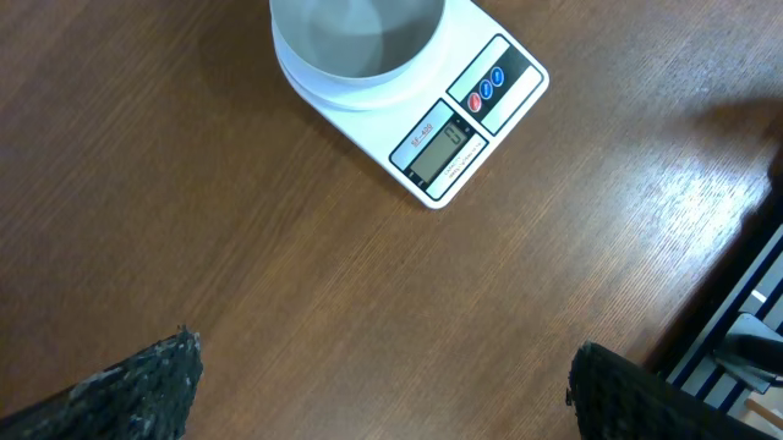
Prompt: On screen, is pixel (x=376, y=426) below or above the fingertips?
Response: Below

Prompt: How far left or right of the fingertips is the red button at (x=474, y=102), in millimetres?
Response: 68 mm to the right

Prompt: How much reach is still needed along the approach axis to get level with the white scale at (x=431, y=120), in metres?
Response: About 0.259 m

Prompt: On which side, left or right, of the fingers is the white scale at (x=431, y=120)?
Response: Right

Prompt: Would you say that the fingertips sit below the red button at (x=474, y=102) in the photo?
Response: Yes

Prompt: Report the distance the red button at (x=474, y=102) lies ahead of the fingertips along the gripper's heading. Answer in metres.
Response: About 0.269 m

